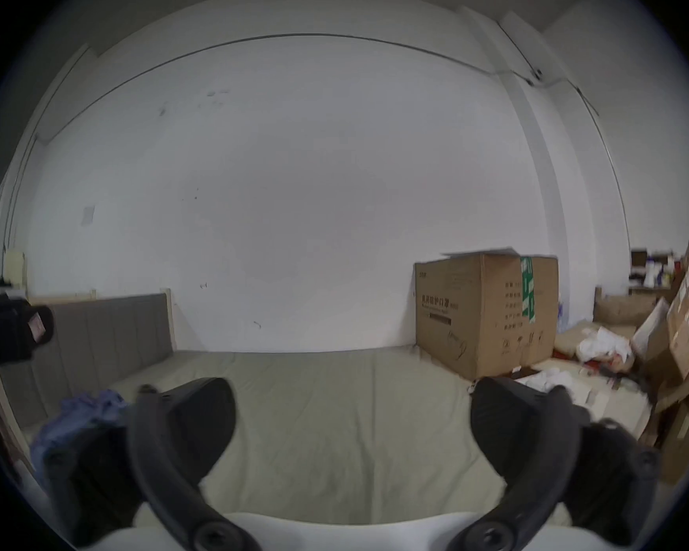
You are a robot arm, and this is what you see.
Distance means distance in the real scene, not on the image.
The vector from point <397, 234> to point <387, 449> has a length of 112 cm.
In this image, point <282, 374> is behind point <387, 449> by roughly 47 cm.
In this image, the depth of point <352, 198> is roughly 128 cm.
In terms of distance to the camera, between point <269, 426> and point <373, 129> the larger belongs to point <373, 129>.
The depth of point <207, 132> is 118 cm.
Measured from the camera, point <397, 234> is 130 cm away.
